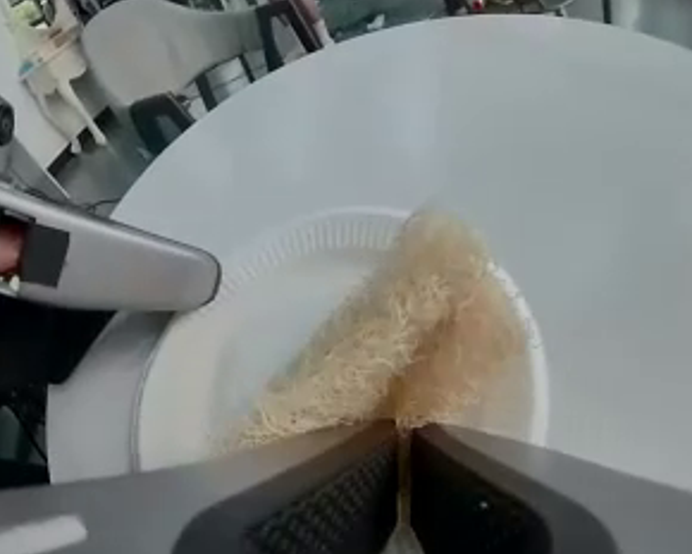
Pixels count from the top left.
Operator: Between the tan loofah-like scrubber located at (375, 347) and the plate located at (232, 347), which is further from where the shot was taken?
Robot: Farther: the plate
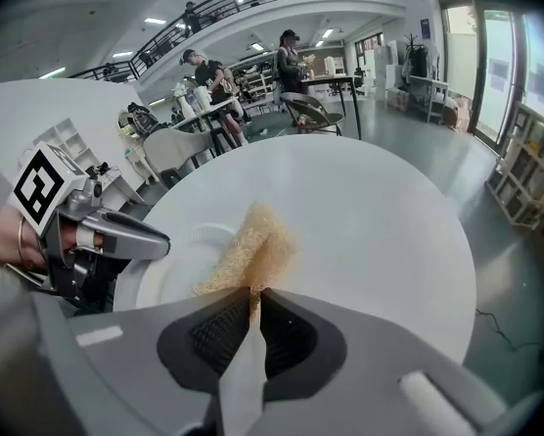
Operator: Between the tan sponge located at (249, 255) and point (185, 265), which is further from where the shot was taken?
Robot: Farther: point (185, 265)
